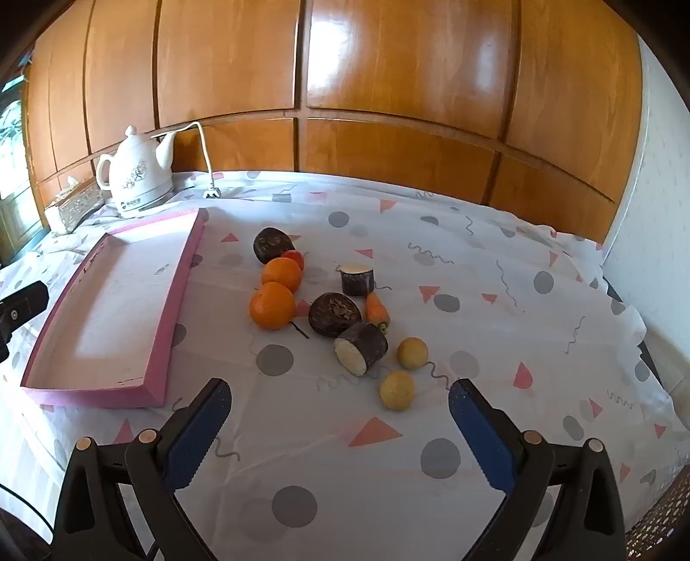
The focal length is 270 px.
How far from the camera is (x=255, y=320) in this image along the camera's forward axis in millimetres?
217

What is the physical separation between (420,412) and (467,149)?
1.506 feet

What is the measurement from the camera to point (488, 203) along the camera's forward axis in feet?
1.483

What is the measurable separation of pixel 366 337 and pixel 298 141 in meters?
0.439

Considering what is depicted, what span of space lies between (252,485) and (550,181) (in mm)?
655

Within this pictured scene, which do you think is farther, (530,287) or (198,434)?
(530,287)

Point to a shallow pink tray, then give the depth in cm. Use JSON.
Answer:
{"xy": [177, 294], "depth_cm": 22.6}

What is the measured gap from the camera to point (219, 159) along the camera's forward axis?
48.2 centimetres

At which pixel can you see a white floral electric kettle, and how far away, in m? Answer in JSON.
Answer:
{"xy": [136, 177], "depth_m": 0.369}

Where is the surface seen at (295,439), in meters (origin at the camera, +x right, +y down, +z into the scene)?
(-0.028, 0.091, 0.155)

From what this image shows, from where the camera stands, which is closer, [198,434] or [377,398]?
[198,434]

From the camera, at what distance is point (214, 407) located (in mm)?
91

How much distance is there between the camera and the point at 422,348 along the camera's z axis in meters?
0.202

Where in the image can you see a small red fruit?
[296, 258]

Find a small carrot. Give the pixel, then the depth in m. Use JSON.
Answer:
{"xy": [376, 312], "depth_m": 0.230}

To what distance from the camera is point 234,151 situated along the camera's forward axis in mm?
469

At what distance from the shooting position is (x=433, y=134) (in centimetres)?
39.2

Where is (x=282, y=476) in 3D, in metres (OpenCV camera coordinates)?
(-0.035, 0.108, 0.135)

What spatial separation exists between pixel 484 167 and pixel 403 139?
0.166 meters

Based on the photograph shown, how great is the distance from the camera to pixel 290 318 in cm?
22.5
